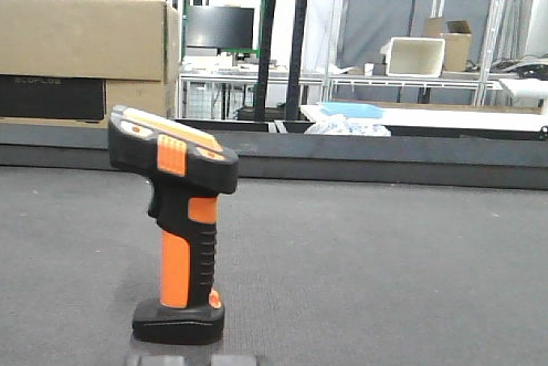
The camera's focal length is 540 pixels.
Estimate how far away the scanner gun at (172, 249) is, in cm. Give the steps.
True span ≈ 17.7 cm
Endpoints: (172, 121), (172, 344)
Span in pixels = 344 - 121 = 223 px
Distance = focal length · true span / span in pixels = 540 · 17.7 / 223 = 42.9 cm
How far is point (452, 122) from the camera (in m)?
2.318
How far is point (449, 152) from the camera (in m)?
0.970
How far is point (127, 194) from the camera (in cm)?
87.4
